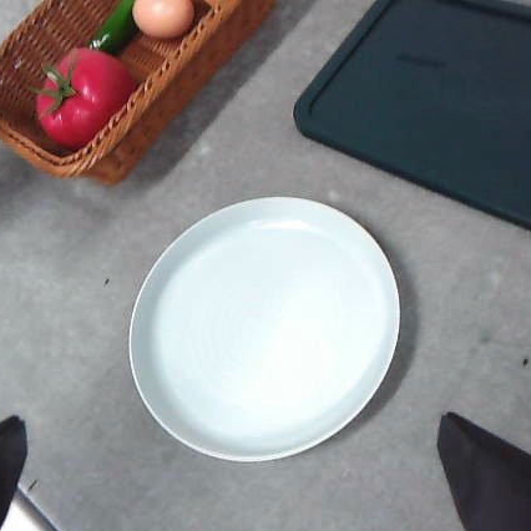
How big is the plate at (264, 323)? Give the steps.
True size ≈ 18.3 cm
Opposite edges: (130, 329), (398, 329)
Apparent size = 398 − 130 = 268 px
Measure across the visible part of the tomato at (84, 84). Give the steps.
True size ≈ 8.1 cm
Opposite edges: (44, 129), (110, 56)
Apparent size = √((110 − 44)² + (129 − 56)²) = 98 px
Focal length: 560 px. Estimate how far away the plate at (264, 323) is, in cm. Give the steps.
Depth = focal length × true size / apparent size = 560 × 18.3 / 268 = 38.2 cm
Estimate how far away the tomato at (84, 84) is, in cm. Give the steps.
Depth = focal length × true size / apparent size = 560 × 8.1 / 98 = 46.3 cm
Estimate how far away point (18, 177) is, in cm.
53.1
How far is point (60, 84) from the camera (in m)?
0.452
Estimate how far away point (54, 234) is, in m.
0.485
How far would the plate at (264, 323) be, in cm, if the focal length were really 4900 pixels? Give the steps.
Depth = focal length × true size / apparent size = 4900 × 18.3 / 268 = 334.6 cm
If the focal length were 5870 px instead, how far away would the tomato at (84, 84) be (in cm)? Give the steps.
Depth = focal length × true size / apparent size = 5870 × 8.1 / 98 = 485.2 cm
